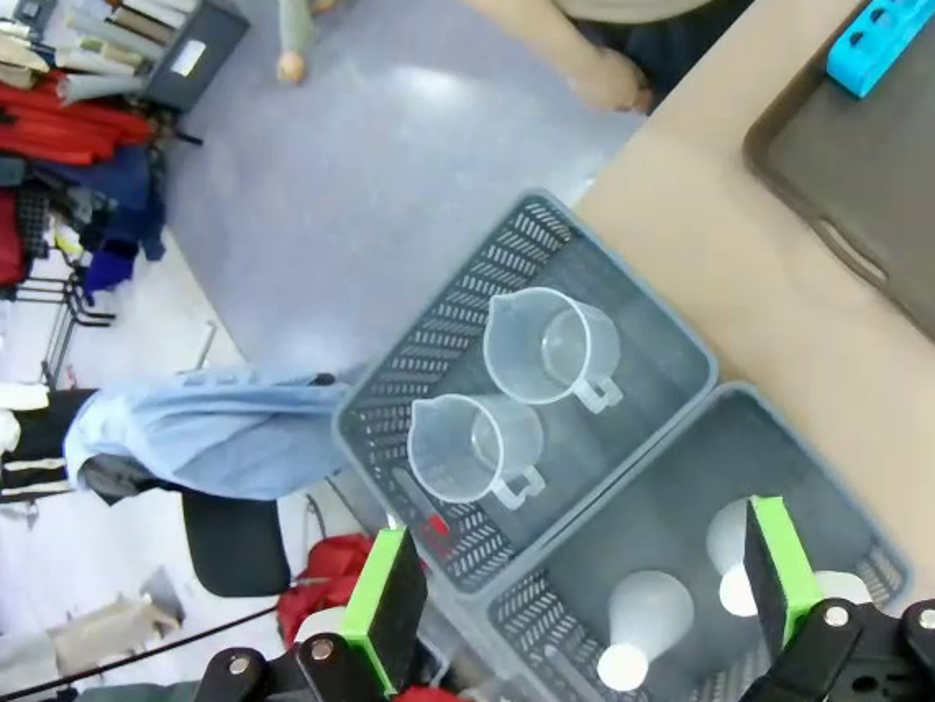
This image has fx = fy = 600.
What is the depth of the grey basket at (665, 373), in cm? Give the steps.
Physical size ~ 32.1 cm
Opposite edges: (400, 518), (633, 275)
Apparent size = sqrt((633 - 400)**2 + (518 - 275)**2) = 337 px
Distance = focal length * physical size / apparent size = 600 * 32.1 / 337 = 57.2 cm
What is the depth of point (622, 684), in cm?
42.3
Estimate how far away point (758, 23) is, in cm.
51.5
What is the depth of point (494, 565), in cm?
56.1
